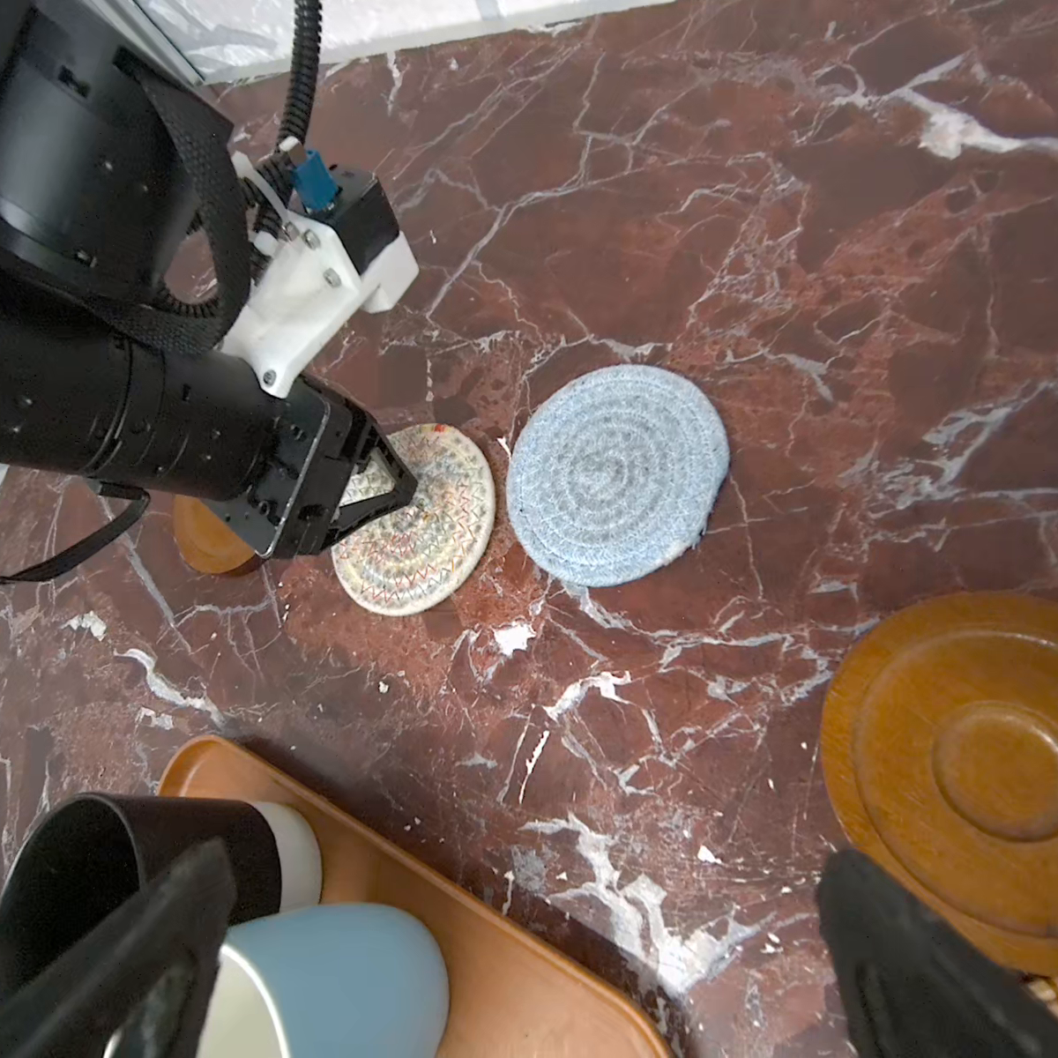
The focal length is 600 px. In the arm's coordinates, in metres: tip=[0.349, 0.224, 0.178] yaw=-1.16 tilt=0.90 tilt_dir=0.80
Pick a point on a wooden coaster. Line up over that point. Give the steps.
Wooden coaster: pixel (1033, 777)
Where the gripper would land: (693, 803)
Offset right in the image: about 0.110 m
Offset up in the image: about 0.009 m
Image right, in the arm's axes = (cos(yaw), sin(yaw)) = (cos(-1.16), sin(-1.16)) = (0.399, -0.917)
Image up, in the arm's axes = (-sin(yaw), cos(yaw)) = (0.917, 0.399)
Move = offset right * image right + offset up * image up = 0.110 * (0.399, -0.917) + 0.009 * (0.917, 0.399) = (0.052, -0.097) m
Target = tip + move = (0.349, 0.224) + (0.052, -0.097) = (0.401, 0.127) m
Length of the move = sqrt(0.052^2 + (-0.097)^2) = 0.110 m
Lined up before moving (within 0.02 m)? 0.110 >= 0.02, so no
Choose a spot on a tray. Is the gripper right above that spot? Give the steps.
Tray: pixel (528, 1004)
Where the gripper would land: (693, 803)
Offset right in the image: about -0.073 m
Offset up in the image: about -0.072 m
Image right, in the arm's axes = (cos(yaw), sin(yaw)) = (cos(-1.16), sin(-1.16)) = (0.399, -0.917)
Image up, in the arm's axes = (-sin(yaw), cos(yaw)) = (0.917, 0.399)
Move = offset right * image right + offset up * image up = -0.073 * (0.399, -0.917) + (-0.072) * (0.917, 0.399) = (-0.095, 0.038) m
Target = tip + move = (0.349, 0.224) + (-0.095, 0.038) = (0.254, 0.262) m
Length of the move = sqrt((-0.095)^2 + 0.038^2) = 0.102 m
Lined up (within 0.02 m)? 0.102 >= 0.02, so no
